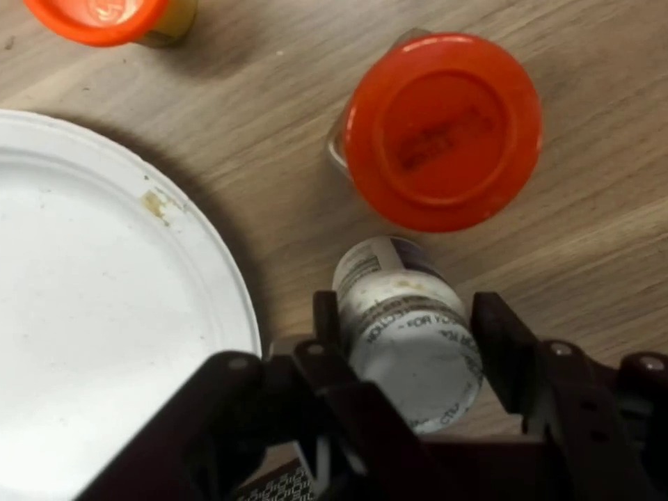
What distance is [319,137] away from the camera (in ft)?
0.717

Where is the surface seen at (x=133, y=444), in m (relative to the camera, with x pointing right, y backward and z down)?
(-0.036, -0.091, 0.035)

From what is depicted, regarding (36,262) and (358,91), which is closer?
(358,91)

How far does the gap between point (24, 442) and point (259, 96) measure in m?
0.212

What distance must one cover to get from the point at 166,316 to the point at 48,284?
0.188 feet

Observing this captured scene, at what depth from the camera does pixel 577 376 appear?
0.376 ft

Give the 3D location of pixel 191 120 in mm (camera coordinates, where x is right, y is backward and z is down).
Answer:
(-61, -218, -56)

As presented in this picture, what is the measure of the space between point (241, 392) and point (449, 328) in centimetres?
6.4

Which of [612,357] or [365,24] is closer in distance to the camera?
[365,24]

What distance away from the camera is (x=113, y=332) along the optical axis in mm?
240

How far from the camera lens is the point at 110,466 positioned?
86 millimetres

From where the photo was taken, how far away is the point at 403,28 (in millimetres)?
208

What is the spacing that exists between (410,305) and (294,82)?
0.377 feet

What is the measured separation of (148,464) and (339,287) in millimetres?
113

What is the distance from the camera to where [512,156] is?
0.114 m

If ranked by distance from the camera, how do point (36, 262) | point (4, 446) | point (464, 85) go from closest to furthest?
point (464, 85) → point (36, 262) → point (4, 446)

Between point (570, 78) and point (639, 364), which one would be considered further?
point (570, 78)

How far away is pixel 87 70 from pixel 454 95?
0.172 meters

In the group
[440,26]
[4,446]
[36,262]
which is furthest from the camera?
[4,446]

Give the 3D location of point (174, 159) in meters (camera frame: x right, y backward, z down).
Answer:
(-0.070, -0.222, -0.040)

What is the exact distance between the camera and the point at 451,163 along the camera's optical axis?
114 mm

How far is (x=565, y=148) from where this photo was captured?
0.218m

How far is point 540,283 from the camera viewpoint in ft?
0.765
